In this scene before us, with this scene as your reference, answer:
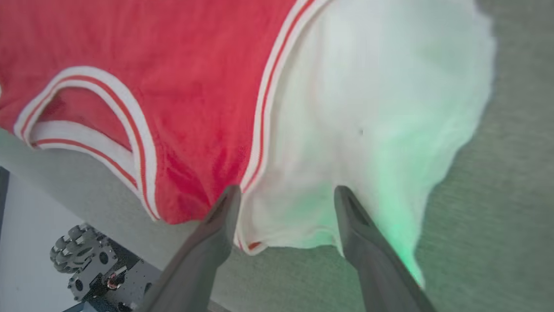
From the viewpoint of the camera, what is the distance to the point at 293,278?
0.14 metres

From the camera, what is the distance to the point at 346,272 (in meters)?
0.13

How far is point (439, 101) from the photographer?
0.327 ft

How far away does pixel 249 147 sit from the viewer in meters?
0.13

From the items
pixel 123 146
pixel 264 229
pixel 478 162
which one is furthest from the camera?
pixel 123 146

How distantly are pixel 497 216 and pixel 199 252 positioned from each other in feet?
0.40

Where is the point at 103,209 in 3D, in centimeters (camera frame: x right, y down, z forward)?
(-14.2, 4.4, 20.3)

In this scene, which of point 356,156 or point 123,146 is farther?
point 123,146

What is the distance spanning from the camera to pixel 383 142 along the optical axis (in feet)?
0.34

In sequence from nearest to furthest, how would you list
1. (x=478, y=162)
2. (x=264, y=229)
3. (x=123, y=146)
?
(x=478, y=162) → (x=264, y=229) → (x=123, y=146)

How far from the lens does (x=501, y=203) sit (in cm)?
10.1

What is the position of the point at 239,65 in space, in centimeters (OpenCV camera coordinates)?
(-2.0, -4.9, 13.1)

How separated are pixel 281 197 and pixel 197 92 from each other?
3.06 inches

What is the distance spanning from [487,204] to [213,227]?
0.12m

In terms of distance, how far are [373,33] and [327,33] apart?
0.02 meters

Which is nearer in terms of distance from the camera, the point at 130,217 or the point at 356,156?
the point at 356,156

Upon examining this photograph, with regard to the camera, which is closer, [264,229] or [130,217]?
[264,229]

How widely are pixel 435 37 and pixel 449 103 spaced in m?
0.03

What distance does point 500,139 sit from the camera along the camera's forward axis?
0.10m

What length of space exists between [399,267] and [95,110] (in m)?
0.21

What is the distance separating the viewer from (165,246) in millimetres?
182

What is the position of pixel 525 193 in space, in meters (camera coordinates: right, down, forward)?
(0.107, 0.016, 0.098)

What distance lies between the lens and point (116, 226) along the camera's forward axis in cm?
20.0
